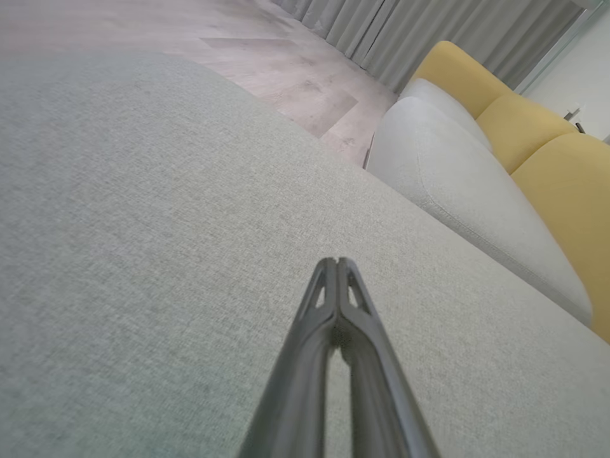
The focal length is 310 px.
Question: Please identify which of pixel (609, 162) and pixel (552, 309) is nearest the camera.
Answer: Pixel (552, 309)

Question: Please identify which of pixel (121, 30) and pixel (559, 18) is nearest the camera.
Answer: Pixel (121, 30)

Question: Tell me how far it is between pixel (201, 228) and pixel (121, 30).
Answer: About 132.9 cm

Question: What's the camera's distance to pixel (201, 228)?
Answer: About 19.3 cm

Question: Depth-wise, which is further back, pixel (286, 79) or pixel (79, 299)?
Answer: Pixel (286, 79)

